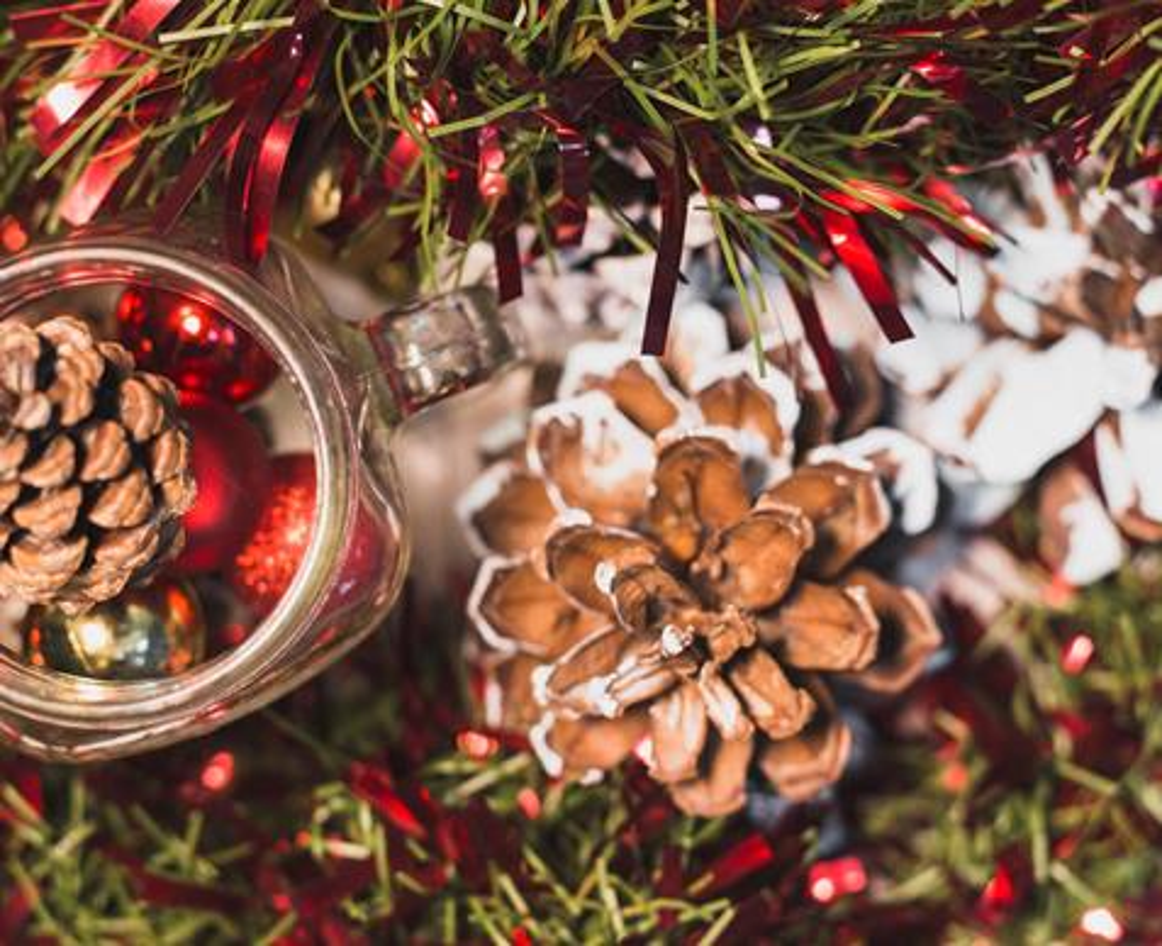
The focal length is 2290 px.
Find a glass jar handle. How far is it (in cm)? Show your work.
Position in the image: (444, 347)
Edge pixels: (383, 366), (515, 323)
Apparent size = √((515 − 383)² + (366 − 323)²) = 139 px
Physical size ≈ 2.2 cm
Depth = focal length × physical size ÷ apparent size = 2290 × 2.2 ÷ 139 = 36.2 cm
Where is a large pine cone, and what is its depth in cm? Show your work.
Position in the image: (688, 581)
Edge pixels: (532, 420), (848, 742)
Apparent size = √((848 − 532)² + (742 − 420)²) = 451 px
Physical size ≈ 7.4 cm
Depth = focal length × physical size ÷ apparent size = 2290 × 7.4 ÷ 451 = 37.6 cm
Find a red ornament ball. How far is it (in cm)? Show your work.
Position in the image: (222, 483)
Edge pixels: (215, 569), (227, 405)
Apparent size = √((227 − 215)² + (569 − 405)²) = 164 px
Physical size ≈ 2.6 cm
Depth = focal length × physical size ÷ apparent size = 2290 × 2.6 ÷ 164 = 36.3 cm
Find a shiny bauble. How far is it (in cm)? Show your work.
Position in the image: (123, 635)
Edge pixels: (25, 647), (203, 625)
Apparent size = √((203 − 25)² + (647 − 625)²) = 179 px
Physical size ≈ 2.8 cm
Depth = focal length × physical size ÷ apparent size = 2290 × 2.8 ÷ 179 = 35.8 cm
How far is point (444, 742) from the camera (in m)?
0.412
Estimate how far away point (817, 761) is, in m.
0.377
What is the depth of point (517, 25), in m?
0.343
